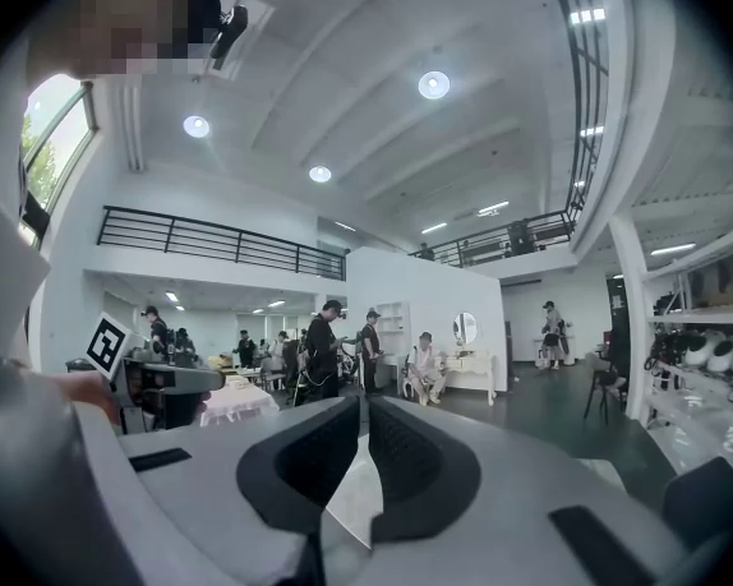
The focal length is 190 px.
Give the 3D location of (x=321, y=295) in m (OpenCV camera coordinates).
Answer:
(-1.174, 0.065, 4.882)

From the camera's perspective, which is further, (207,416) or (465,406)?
(465,406)

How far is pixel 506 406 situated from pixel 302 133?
688.7cm

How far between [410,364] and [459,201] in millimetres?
6318

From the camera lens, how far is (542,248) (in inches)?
144.95

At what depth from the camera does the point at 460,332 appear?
128.61 inches

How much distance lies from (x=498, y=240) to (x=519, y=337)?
105.65 inches

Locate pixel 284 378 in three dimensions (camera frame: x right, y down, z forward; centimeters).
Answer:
(-166.7, 172.3, 350.0)

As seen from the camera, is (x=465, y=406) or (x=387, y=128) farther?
(x=387, y=128)

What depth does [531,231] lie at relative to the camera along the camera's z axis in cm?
383.8

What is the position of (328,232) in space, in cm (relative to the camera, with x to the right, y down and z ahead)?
(-140.9, -225.3, 694.7)

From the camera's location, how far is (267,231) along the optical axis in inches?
167.22

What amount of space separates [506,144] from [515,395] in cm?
611.7

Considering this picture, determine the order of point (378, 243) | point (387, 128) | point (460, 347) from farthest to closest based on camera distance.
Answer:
point (378, 243), point (387, 128), point (460, 347)

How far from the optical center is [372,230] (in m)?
6.74

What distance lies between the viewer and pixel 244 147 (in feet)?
12.20

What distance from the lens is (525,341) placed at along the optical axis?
163.64 inches

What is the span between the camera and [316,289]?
4.72 metres

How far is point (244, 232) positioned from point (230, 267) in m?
0.88

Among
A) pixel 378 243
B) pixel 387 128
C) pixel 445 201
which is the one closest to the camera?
pixel 387 128

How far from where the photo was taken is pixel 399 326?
13.065 feet

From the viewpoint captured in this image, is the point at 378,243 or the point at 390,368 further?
the point at 378,243

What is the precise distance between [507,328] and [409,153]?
5248 mm
